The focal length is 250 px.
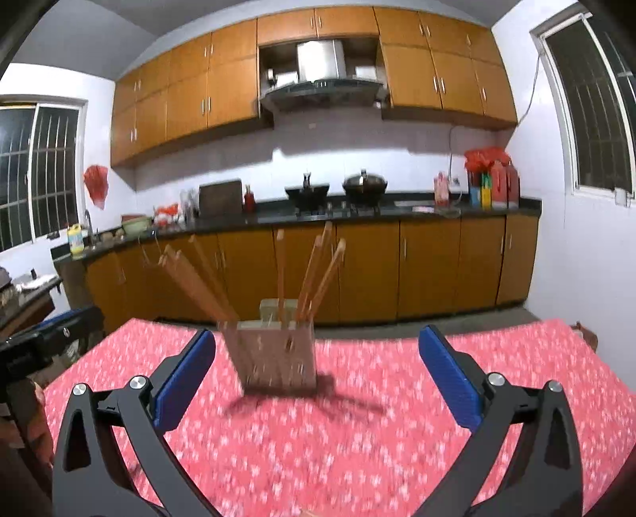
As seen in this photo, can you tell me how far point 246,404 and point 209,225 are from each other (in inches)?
55.41

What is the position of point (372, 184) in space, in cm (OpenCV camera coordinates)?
(34.4, -46.2, 147.4)

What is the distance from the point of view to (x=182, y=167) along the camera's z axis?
1.897 metres

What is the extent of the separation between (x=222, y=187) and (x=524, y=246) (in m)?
2.383

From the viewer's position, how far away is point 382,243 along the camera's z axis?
4.516ft

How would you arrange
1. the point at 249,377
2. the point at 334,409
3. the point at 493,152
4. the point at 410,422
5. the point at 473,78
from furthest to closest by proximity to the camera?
the point at 493,152 > the point at 473,78 > the point at 249,377 > the point at 334,409 > the point at 410,422

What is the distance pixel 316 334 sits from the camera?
1.532 m

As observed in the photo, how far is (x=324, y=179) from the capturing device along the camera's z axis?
1.834m

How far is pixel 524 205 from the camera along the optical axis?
4.409ft

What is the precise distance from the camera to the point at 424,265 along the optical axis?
1386 mm

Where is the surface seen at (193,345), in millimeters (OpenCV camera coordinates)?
(-53, 37, 91)

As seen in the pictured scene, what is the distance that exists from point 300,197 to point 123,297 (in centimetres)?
143.6

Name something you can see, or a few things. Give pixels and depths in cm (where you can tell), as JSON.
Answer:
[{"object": "tablecloth", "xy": [517, 358], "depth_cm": 32.4}, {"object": "chopsticks", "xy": [309, 278]}]

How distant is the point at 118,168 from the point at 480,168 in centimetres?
323.5

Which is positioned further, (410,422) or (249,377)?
(249,377)

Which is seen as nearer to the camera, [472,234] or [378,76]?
[472,234]

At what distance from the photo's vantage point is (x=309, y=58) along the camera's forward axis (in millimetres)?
1306

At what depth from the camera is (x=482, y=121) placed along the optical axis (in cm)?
136.5
